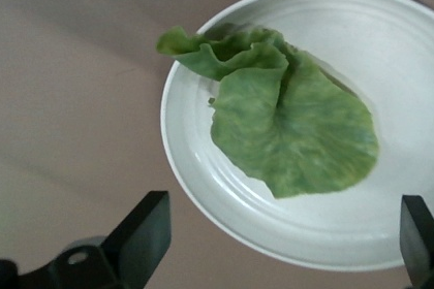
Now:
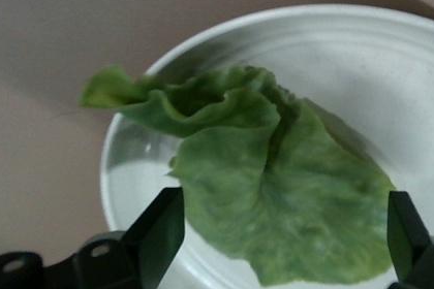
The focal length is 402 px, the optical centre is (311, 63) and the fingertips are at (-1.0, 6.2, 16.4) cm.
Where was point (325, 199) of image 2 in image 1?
[321, 125]
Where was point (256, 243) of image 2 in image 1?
[271, 162]
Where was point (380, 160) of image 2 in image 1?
[359, 94]
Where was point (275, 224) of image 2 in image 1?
[285, 146]
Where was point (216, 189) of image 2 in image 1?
[244, 115]
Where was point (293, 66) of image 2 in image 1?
[296, 27]
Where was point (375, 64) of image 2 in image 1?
[354, 24]
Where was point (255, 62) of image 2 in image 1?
[269, 25]
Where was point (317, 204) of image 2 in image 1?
[315, 131]
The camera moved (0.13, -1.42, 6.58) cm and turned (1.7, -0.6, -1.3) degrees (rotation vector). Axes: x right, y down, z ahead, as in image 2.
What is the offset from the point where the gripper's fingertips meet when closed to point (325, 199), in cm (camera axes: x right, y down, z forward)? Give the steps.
Same point in image 1: (321, 125)
Lens distortion: small
With the camera's turn undone = (321, 125) rotated by (-1.7, 0.6, 1.3) degrees = (324, 138)
Shift in y = 138 − 199 = -61 px
Pixels from centre = 138 − 63 = 75 px
Depth = (focal length × move down − pixels from centre × move ahead) ÷ shift = (402 × (-1.42) − 75 × 6.58) ÷ (-61) = (-570.84 − 493.5) ÷ (-61) = -1064.34 ÷ (-61) = 17.4 cm
Right of the camera = (x − centre x) × depth ÷ focal length = (325 − 311) × 17.4 ÷ 402 = 0.6 cm
Down from the camera = (y − centre y) × depth ÷ focal length = (199 − 63) × 17.4 ÷ 402 = 5.9 cm
From the fingertips = (right, down, depth) − fingertips = (0.6, 5.9, 17.4) − (-1.0, 6.2, 16.4) = (1.6, -0.3, 1.0) cm
Between the fingers? maybe
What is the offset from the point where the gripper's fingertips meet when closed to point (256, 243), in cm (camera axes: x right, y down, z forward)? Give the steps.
Same point in image 1: (271, 162)
Lens distortion: small
With the camera's turn undone = (271, 162) rotated by (-1.7, 0.6, 1.3) degrees = (273, 174)
Shift in y = 174 − 243 = -69 px
Pixels from centre = 174 − 63 = 111 px
Depth = (focal length × move down − pixels from centre × move ahead) ÷ shift = (402 × (-1.42) − 111 × 6.58) ÷ (-69) = (-570.84 − 730.38) ÷ (-69) = -1301.22 ÷ (-69) = 18.9 cm
Right of the camera = (x − centre x) × depth ÷ focal length = (256 − 311) × 18.9 ÷ 402 = -2.6 cm
Down from the camera = (y − centre y) × depth ÷ focal length = (243 − 63) × 18.9 ÷ 402 = 8.5 cm
From the fingertips = (right, down, depth) − fingertips = (-2.6, 8.5, 18.9) − (-1.0, 6.2, 16.4) = (-1.6, 2.3, 2.5) cm
Between the fingers? no
